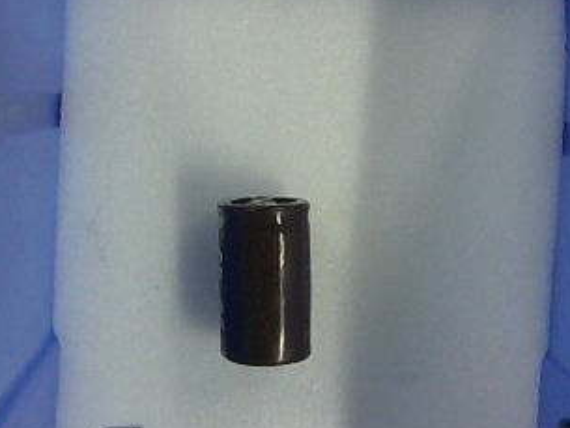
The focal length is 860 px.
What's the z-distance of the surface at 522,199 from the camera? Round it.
31 centimeters.
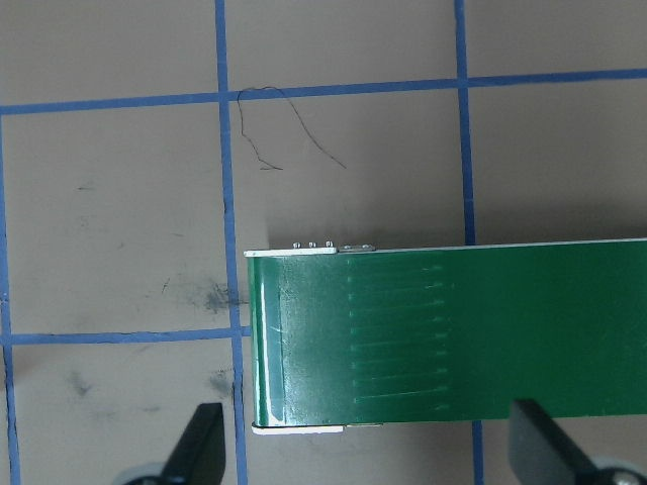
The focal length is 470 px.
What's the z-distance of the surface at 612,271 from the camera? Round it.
41 centimeters.
